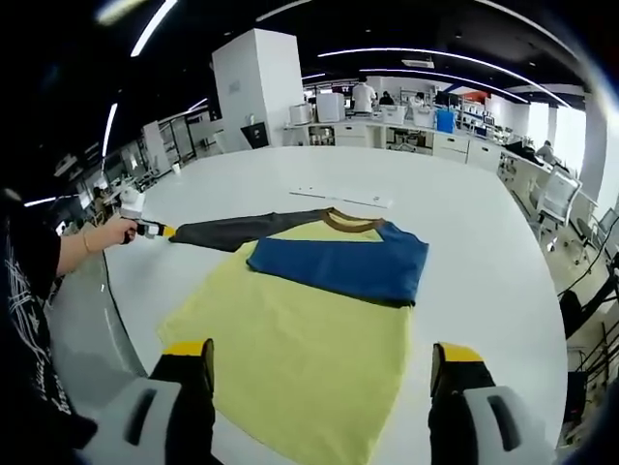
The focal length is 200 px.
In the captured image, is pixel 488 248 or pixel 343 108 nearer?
pixel 488 248

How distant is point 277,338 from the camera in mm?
246

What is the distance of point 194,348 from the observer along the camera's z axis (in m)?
0.082

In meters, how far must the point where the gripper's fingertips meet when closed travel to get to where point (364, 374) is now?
0.120

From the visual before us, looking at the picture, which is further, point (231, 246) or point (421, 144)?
point (421, 144)

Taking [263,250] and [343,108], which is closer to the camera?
[263,250]

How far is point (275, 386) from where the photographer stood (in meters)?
0.195

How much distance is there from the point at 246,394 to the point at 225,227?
1.306ft

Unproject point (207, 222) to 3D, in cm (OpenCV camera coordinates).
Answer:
(-31.9, -7.3, 51.6)

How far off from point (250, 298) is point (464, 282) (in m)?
0.350

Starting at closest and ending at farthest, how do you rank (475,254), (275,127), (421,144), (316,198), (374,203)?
(475,254) → (374,203) → (316,198) → (275,127) → (421,144)

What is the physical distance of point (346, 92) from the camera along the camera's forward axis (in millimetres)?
3961

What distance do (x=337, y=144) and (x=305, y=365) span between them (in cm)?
244.3

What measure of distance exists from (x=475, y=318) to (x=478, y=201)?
0.432 m

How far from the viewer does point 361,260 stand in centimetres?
33.3

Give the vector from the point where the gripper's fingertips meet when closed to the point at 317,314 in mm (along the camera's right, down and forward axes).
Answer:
(-13, 36, 142)

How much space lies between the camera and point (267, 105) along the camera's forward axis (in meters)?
2.202

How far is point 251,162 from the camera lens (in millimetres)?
993

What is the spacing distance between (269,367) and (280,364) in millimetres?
15

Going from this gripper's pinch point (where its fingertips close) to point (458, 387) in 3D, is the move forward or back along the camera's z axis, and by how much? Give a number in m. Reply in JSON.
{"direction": "back", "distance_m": 0.075}

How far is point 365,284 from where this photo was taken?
292mm

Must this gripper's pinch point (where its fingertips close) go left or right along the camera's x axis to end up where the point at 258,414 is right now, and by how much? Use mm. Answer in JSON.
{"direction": "left", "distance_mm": 80}

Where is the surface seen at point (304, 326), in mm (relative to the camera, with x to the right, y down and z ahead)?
(-20, 105, 257)

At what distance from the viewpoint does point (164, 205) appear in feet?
2.402

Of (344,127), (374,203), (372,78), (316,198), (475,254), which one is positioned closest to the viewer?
(475,254)

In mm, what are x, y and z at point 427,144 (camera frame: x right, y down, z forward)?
(2333, -2231, 3563)

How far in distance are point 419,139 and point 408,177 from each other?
161.50 inches
